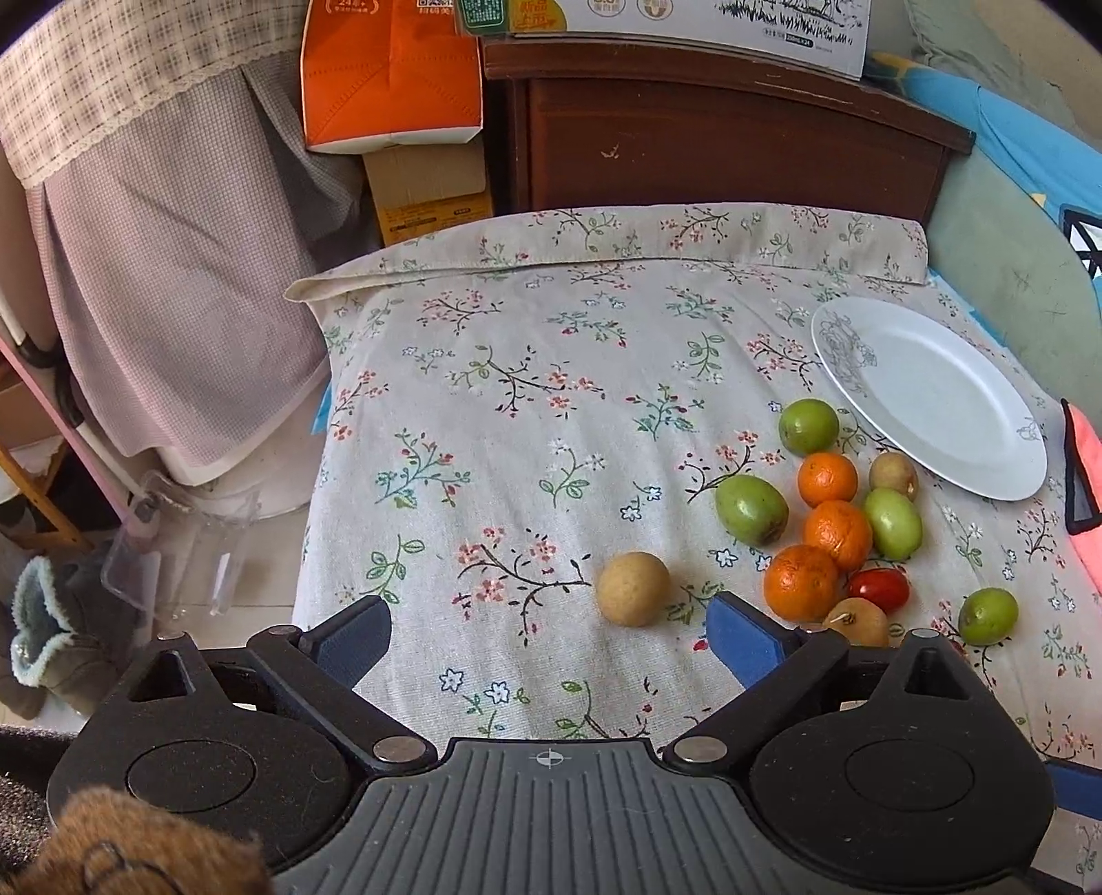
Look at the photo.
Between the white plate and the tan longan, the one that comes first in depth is the tan longan.
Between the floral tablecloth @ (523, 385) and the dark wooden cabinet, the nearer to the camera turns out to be the floral tablecloth.
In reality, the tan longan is 29mm wide.
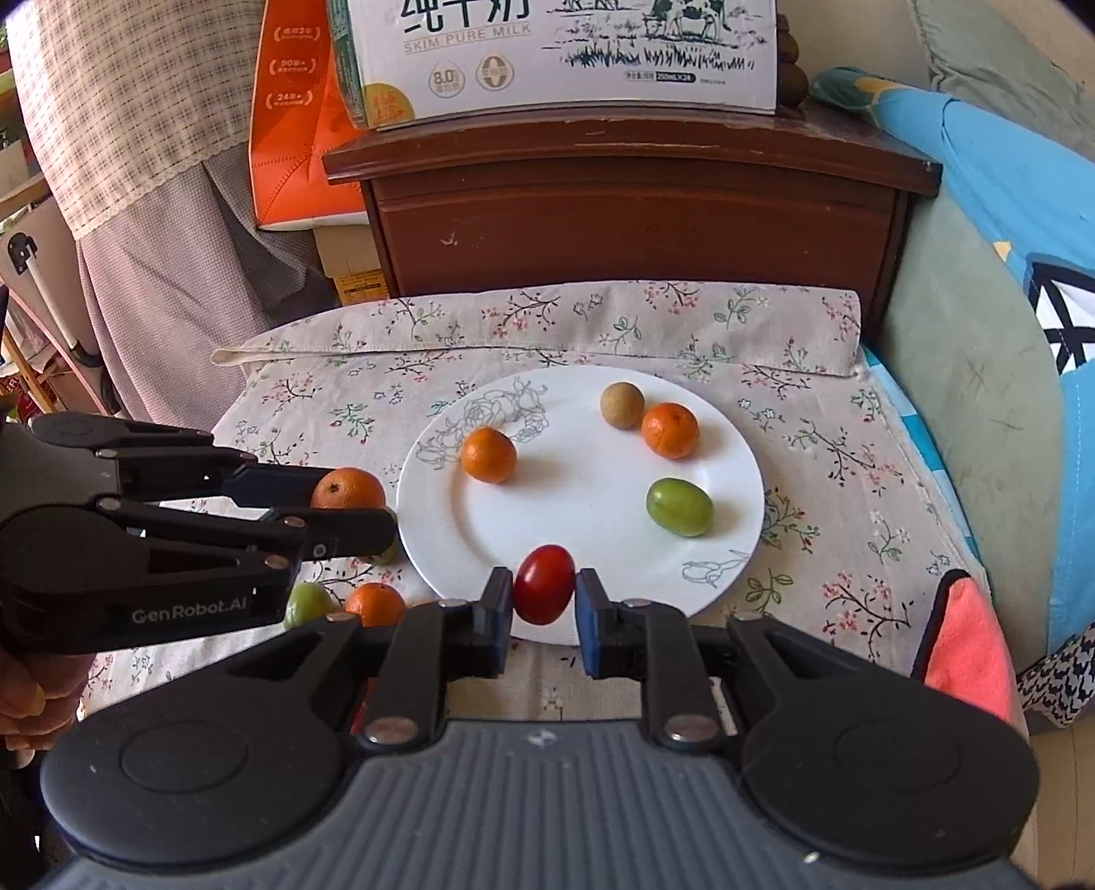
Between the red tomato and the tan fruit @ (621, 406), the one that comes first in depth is the red tomato.
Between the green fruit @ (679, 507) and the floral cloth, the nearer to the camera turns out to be the green fruit.
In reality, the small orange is 33mm wide.
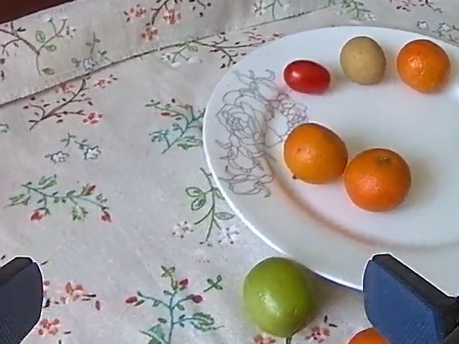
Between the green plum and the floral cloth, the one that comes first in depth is the green plum.
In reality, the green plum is 31mm wide.
